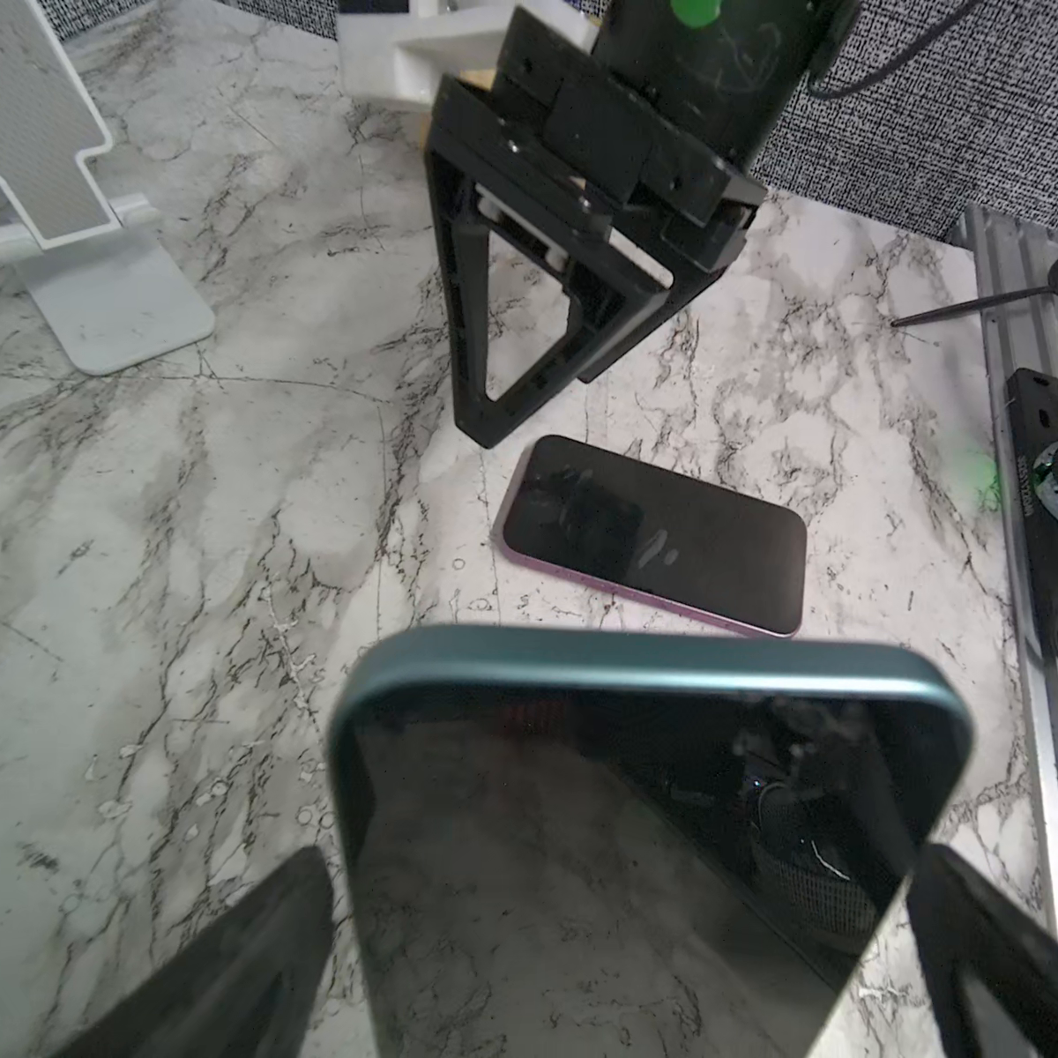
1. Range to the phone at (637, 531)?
28.5 centimetres
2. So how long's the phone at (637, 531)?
14.7 centimetres
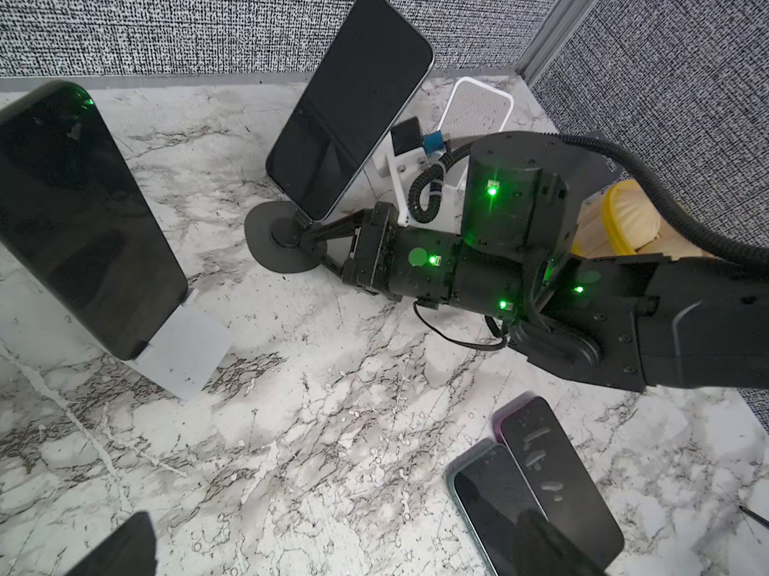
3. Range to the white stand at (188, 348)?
30.7 centimetres
